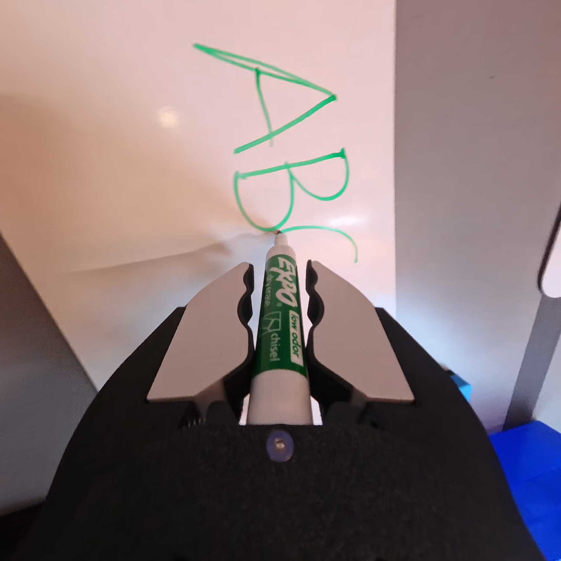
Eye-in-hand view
Operator: how far away is the spot at pixel [263, 162] from the camera in this shot
A rough figure will do.
Robot: 14 cm.
Operator: What is the distance between the spot at pixel [263, 162] and the spot at pixel [355, 374], measured point to point? A rough figure will do.
Robot: 13 cm.
Operator: Who is nearer to the camera, the spot at pixel [355, 374] or the spot at pixel [338, 43]?
Robot: The spot at pixel [355, 374].
Operator: From the camera, how far is the spot at pixel [206, 138]? A rough figure will do.
Robot: 13 cm.
Operator: What's the difference between how far the spot at pixel [18, 525] is and how far the spot at pixel [119, 15] is from the camera? A rough figure will do.
Robot: 6 cm.
Operator: what is distance of the spot at pixel [104, 18] to the camera
A rough figure will do.
Robot: 11 cm.
